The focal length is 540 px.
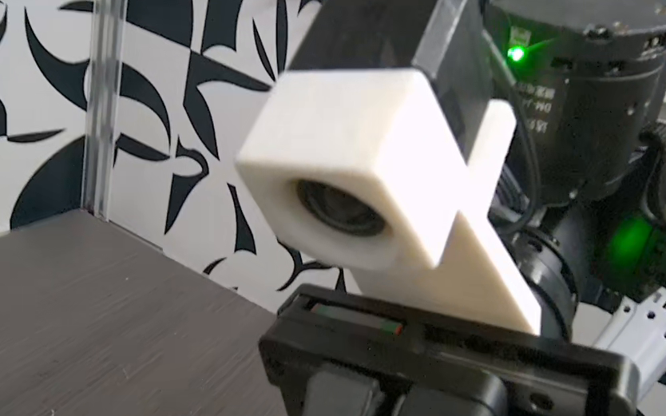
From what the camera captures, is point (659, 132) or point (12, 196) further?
point (12, 196)

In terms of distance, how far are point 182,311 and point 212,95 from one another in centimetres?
31.4

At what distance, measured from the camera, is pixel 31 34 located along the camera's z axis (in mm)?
781

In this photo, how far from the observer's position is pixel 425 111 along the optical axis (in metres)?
0.088

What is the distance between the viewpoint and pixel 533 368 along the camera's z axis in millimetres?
133

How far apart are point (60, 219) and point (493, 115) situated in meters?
0.900

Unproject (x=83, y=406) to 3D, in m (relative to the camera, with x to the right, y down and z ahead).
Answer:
(-0.266, 0.200, 0.555)

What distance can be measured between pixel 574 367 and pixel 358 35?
0.295 feet

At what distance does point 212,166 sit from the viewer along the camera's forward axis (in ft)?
2.873

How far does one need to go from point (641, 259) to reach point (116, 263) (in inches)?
29.61

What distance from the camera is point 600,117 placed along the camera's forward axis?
163 millimetres

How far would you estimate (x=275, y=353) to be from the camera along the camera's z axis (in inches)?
6.06

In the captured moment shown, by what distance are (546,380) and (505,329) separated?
1.6 centimetres

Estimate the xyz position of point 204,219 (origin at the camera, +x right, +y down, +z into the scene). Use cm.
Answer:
(-21.6, 2.2, 90.5)

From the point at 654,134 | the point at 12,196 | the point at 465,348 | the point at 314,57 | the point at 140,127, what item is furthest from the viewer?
the point at 140,127

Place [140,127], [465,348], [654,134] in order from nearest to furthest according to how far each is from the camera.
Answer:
[465,348], [654,134], [140,127]

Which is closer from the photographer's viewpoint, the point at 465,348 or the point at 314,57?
the point at 314,57

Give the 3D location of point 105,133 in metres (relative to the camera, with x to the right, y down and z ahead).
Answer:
(-0.387, -0.114, 0.928)

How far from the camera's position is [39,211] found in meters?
0.879

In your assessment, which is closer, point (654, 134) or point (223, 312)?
point (654, 134)

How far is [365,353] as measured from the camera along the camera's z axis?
0.458 ft

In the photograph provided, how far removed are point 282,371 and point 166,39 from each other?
2.605ft

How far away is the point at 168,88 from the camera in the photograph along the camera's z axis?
2.871 ft
